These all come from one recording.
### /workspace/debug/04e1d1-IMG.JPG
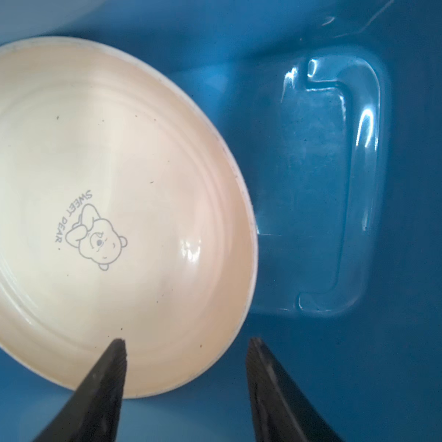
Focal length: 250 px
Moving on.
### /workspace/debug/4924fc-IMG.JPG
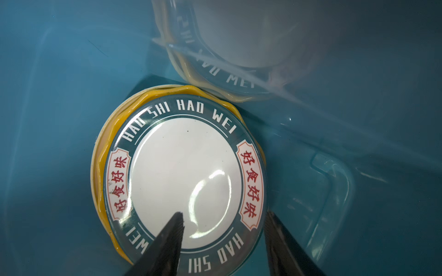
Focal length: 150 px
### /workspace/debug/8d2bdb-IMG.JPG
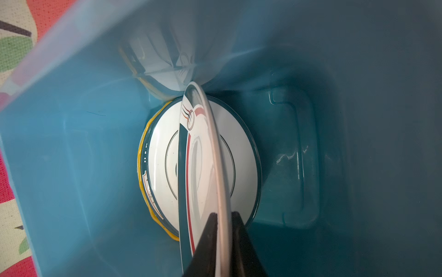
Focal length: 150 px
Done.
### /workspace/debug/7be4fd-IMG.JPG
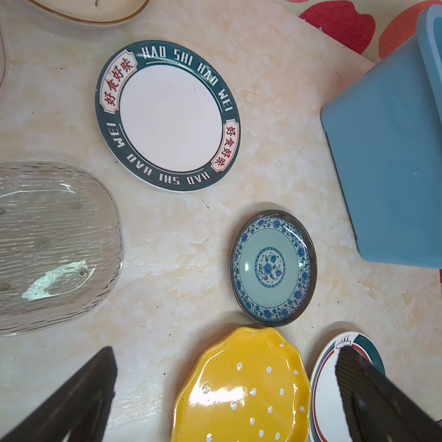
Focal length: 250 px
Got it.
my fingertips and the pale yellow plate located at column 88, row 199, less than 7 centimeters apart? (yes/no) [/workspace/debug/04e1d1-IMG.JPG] No
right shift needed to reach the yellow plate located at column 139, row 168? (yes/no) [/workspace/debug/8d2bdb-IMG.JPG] No
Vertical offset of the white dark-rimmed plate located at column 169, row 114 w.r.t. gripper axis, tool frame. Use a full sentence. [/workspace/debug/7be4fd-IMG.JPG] To bring the jaws onto the white dark-rimmed plate located at column 169, row 114 vertically in the wrist view, the gripper should travel 5.5 centimeters up.
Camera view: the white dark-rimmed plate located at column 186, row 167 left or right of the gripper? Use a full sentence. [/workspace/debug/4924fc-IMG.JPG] Relative to the end effector, the white dark-rimmed plate located at column 186, row 167 falls on the left.
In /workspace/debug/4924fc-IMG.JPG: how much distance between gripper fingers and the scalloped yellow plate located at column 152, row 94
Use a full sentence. The scalloped yellow plate located at column 152, row 94 sits 13.5 centimeters from the gripper's fingertips.
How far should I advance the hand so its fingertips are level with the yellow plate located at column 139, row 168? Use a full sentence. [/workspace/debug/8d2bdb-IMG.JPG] Along where the gripper points, the separation between its tips and the yellow plate located at column 139, row 168 is 14.6 centimeters.
